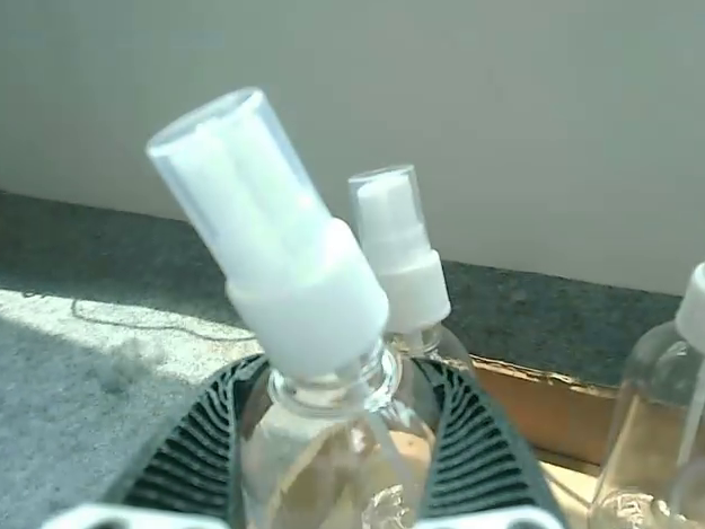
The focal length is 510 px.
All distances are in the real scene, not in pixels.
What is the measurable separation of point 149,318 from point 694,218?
0.33m

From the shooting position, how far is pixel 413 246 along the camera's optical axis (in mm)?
130

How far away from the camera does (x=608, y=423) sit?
7.85 inches

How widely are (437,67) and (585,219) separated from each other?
128 millimetres

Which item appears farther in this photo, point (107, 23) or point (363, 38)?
point (107, 23)

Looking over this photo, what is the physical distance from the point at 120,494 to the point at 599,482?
0.621 feet

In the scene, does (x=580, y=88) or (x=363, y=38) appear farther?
(x=363, y=38)

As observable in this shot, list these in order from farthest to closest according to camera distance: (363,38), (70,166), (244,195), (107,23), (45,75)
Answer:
(70,166) > (45,75) > (107,23) > (363,38) > (244,195)

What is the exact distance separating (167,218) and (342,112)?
208 mm

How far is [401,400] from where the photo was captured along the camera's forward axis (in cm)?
10.0

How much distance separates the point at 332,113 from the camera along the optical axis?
340 millimetres

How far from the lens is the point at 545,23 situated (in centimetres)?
26.3

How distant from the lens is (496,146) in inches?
12.07

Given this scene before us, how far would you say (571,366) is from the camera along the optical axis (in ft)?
0.87

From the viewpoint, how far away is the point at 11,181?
0.53 meters

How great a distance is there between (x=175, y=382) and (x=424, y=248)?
0.20m

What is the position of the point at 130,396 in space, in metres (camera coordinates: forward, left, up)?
(0.271, 0.117, -0.069)

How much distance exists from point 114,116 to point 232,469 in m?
0.41

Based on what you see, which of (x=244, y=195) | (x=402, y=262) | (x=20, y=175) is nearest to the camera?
(x=244, y=195)

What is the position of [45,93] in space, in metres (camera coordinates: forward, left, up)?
(0.443, 0.263, 0.147)

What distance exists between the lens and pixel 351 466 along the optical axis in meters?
0.10

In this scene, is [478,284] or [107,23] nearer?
[478,284]

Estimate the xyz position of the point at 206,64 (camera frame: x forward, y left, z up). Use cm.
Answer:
(36.1, 10.2, 14.0)
